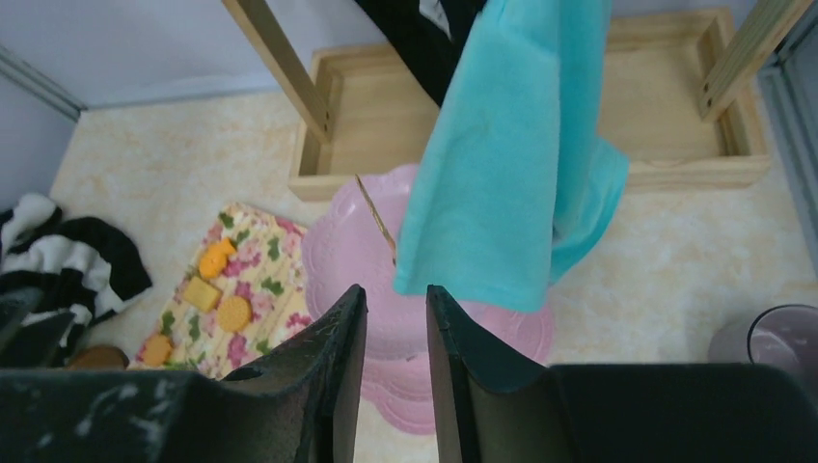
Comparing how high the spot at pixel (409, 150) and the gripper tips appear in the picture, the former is higher.
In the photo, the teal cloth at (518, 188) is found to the right of the gripper.
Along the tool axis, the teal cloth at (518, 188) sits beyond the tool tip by 60 mm.
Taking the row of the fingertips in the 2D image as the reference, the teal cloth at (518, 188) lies above it.
